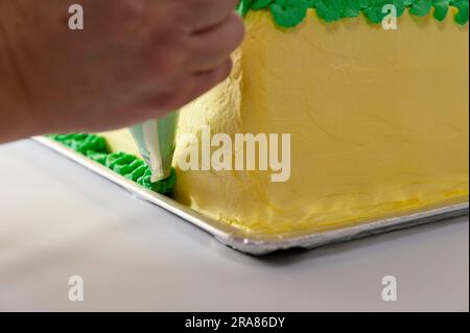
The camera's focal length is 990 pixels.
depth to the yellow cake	0.57m
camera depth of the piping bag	0.58m
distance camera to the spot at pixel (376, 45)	0.58m
